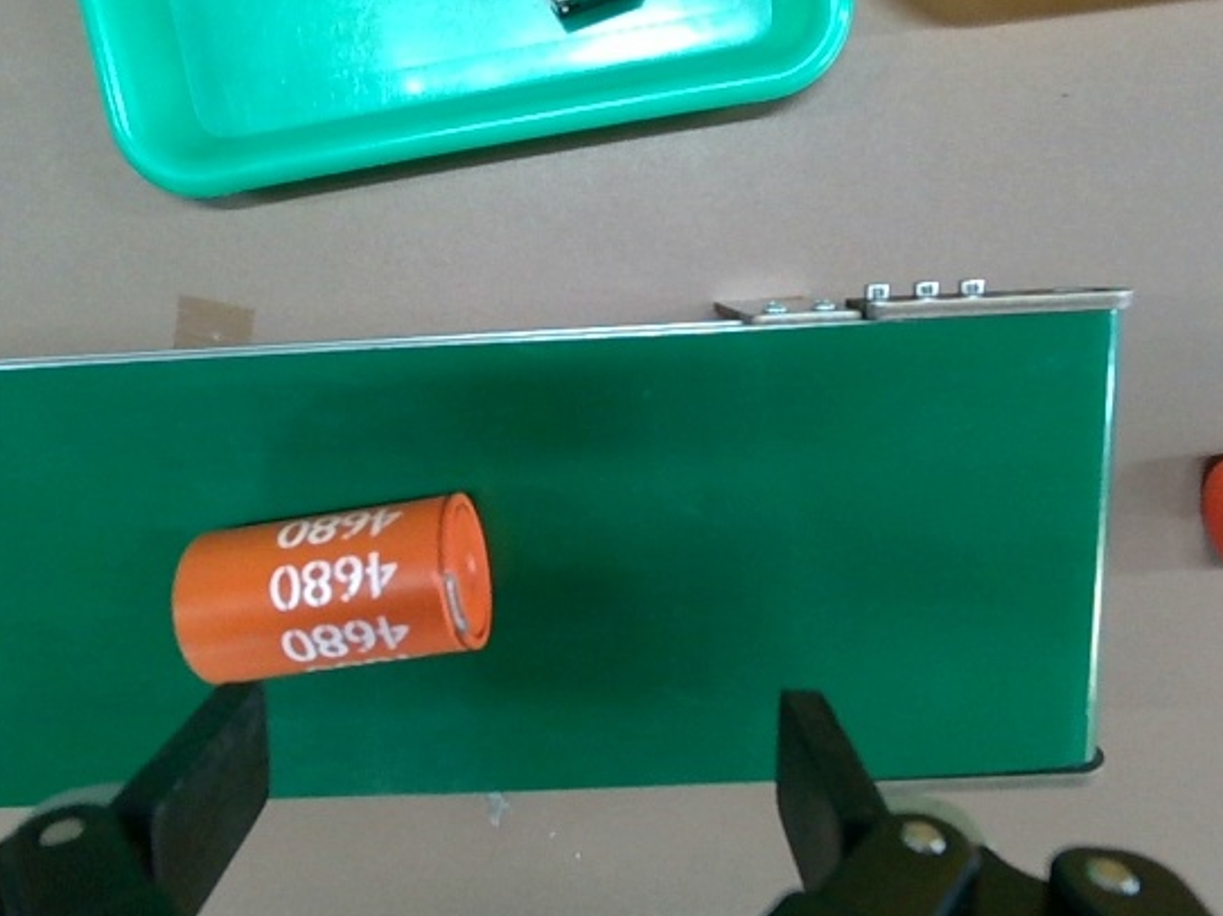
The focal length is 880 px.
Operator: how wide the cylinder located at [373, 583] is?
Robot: I'd put it at 0.043 m.
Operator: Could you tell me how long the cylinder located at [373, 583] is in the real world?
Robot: It comes to about 0.087 m.
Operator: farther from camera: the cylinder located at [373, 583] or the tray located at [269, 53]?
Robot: The tray sits farther back.
